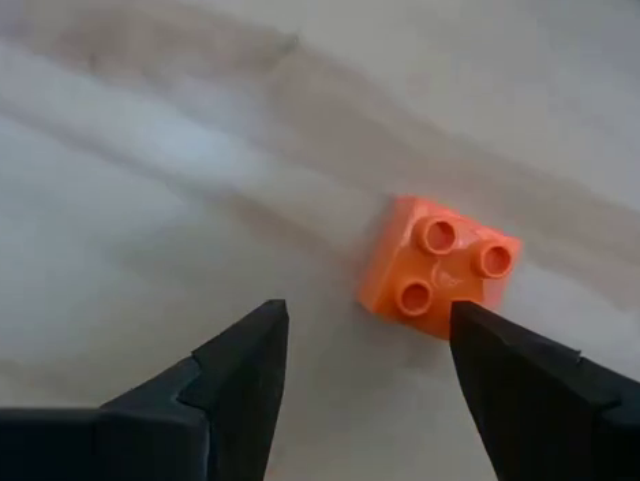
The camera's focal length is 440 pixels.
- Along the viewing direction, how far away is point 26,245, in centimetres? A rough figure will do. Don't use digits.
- Twelve centimetres.
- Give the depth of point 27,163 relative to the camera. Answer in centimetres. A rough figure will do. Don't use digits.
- Eleven centimetres.
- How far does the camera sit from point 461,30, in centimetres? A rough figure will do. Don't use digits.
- Twelve centimetres.
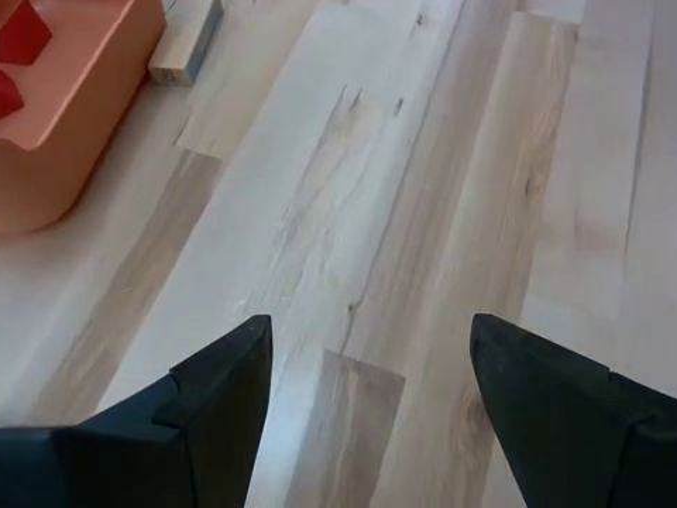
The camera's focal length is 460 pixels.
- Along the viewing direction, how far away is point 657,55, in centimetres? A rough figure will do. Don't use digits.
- Twenty-nine centimetres.
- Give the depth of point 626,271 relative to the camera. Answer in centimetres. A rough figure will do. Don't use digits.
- Twenty-three centimetres.
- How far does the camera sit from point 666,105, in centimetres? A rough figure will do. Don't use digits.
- Twenty-eight centimetres.
